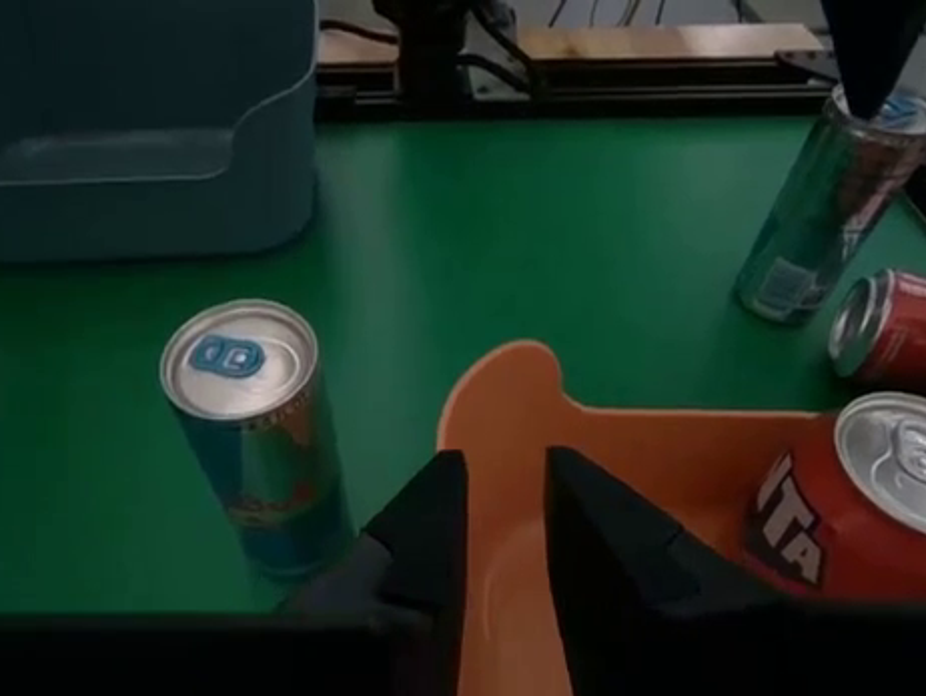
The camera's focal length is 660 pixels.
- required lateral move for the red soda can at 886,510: Right.
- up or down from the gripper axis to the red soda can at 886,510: Down.
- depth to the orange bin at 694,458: 29.2 cm.
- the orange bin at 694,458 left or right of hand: Right.
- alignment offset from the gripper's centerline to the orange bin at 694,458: Right by 10.8 cm, down by 8.5 cm.
